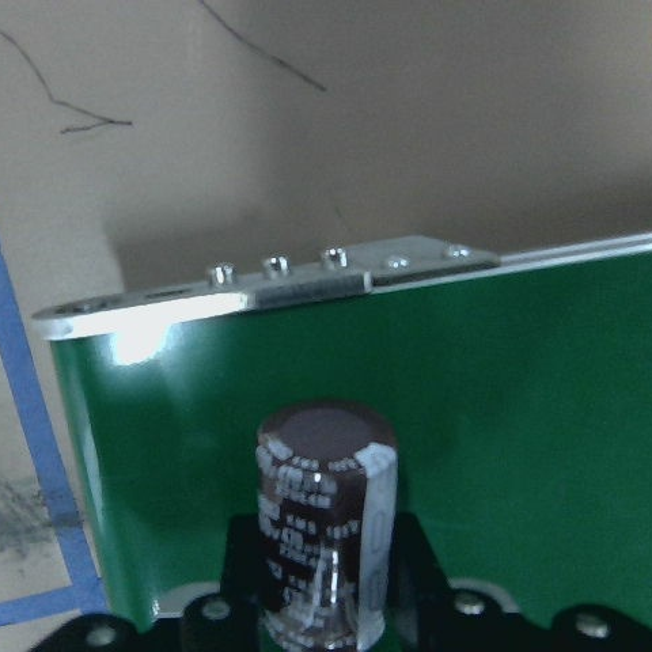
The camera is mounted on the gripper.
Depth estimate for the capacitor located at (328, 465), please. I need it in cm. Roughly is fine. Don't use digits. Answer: thirteen centimetres
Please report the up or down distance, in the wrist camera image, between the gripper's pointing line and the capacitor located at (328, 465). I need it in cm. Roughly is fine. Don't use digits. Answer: three centimetres up
